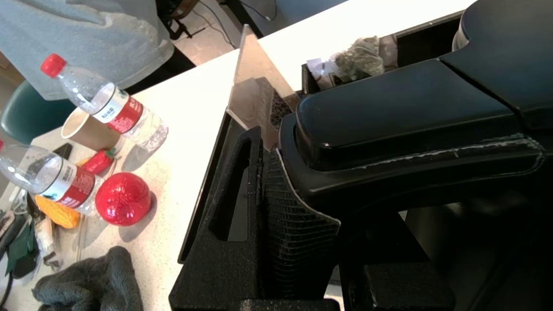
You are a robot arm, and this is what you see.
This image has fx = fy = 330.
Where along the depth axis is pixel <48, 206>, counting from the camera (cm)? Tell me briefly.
Maybe 59.1 cm.
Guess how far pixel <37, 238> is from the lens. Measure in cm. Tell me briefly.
Looks like 57.8 cm.
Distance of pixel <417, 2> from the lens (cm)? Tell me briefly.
Pixel <417, 2> sits about 44.0 cm away.
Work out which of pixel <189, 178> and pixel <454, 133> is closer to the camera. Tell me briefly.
Pixel <454, 133> is closest.
